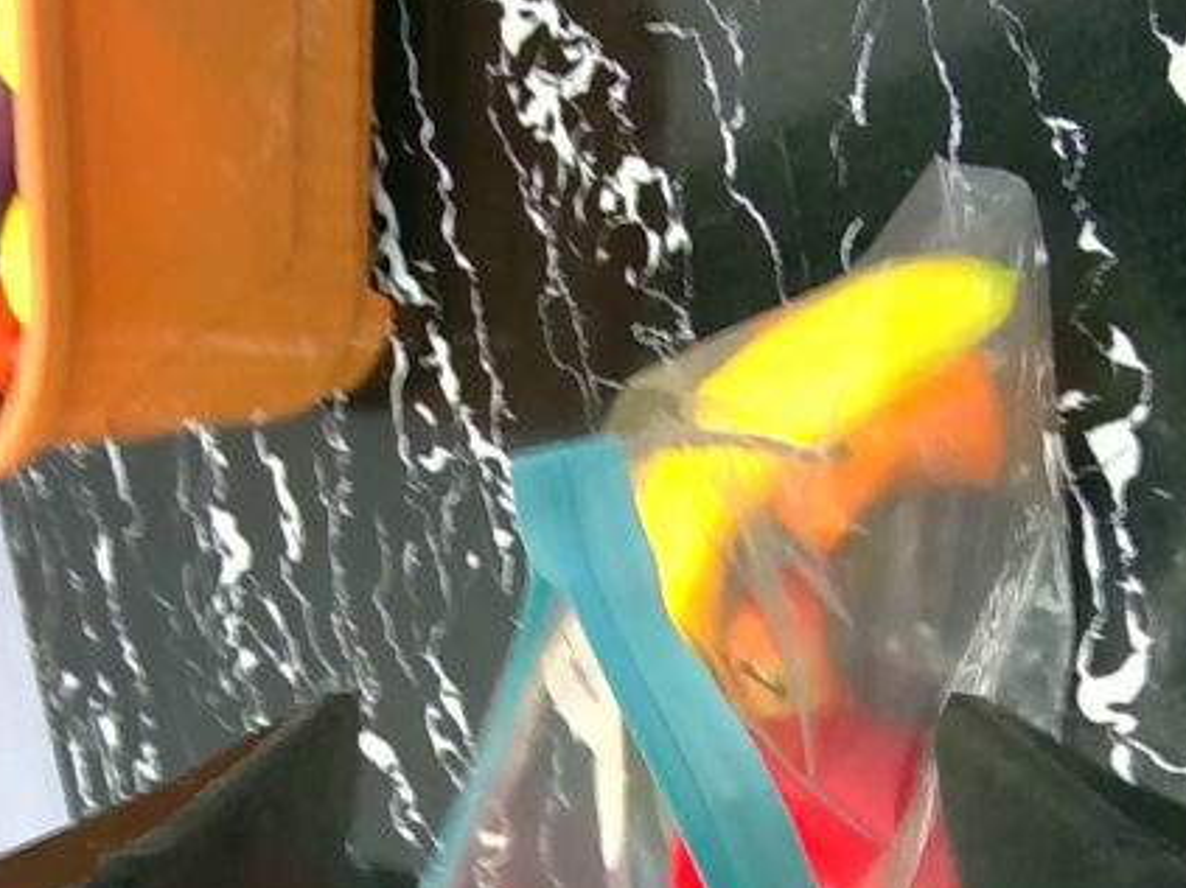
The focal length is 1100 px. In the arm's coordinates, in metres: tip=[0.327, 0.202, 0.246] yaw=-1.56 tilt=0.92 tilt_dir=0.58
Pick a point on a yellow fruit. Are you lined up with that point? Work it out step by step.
Yellow fruit: pixel (4, 1)
Going straight down, the gripper lands at: (1087, 556)
Offset right in the picture ≈ -0.300 m
Offset up in the picture ≈ 0.177 m
Picture right, in the arm's axes = (cos(yaw), sin(yaw)) = (cos(-1.56), sin(-1.56)) = (0.011, -1.000)
Picture up, in the arm's axes = (-sin(yaw), cos(yaw)) = (1.000, 0.011)
Move = offset right × picture right + offset up × picture up = -0.300 × (0.011, -1.000) + 0.177 × (1.000, 0.011) = (0.174, 0.302) m
Target = tip + move = (0.327, 0.202) + (0.174, 0.302) = (0.501, 0.504) m
Length of the move = √(0.174² + 0.302²) = 0.349 m
Lined up (within 0.02 m)? 0.349 ≥ 0.02, so no
